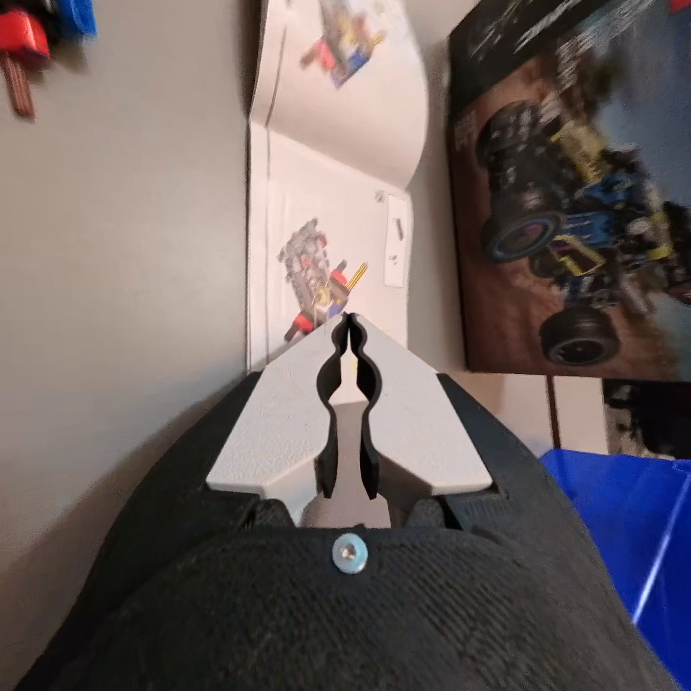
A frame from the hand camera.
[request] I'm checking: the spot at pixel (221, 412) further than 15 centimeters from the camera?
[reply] no
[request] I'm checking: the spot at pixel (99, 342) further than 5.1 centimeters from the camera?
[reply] yes
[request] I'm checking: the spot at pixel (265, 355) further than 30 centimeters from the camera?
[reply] no
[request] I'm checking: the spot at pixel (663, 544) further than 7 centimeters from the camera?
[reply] yes
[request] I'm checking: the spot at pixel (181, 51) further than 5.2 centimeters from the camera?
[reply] yes
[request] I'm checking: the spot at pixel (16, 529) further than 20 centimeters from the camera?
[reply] no
